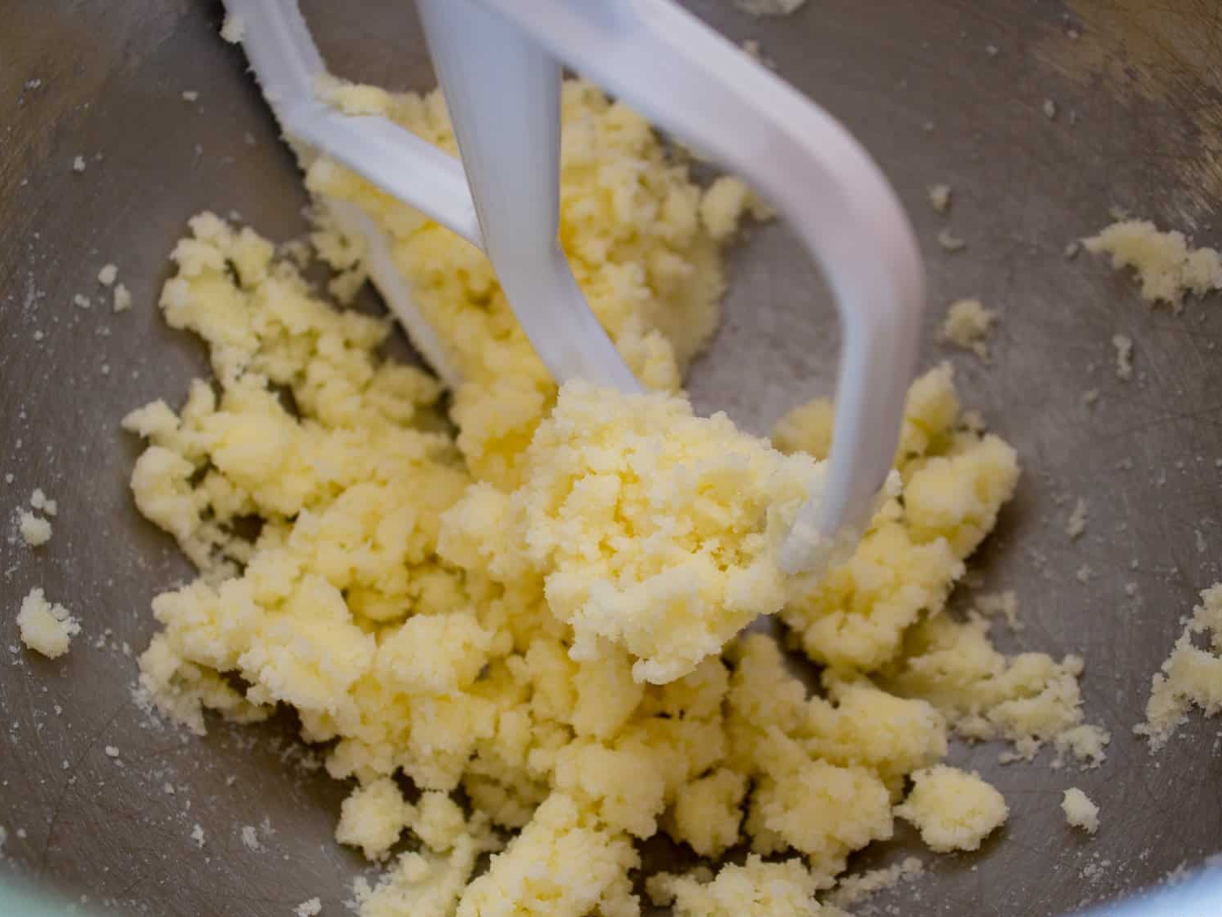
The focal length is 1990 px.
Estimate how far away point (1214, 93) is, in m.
0.344
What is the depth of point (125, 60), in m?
0.351
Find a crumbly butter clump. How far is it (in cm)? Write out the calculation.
Location: (657, 526)
Opposite edges: (557, 401), (742, 626)
Apparent size = √((742 - 557)² + (626 - 401)²) = 291 px
Physical size ≈ 4.6 cm
Distance = focal length × physical size / apparent size = 1990 × 4.6 / 291 = 31.5 cm
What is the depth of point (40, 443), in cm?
33.4
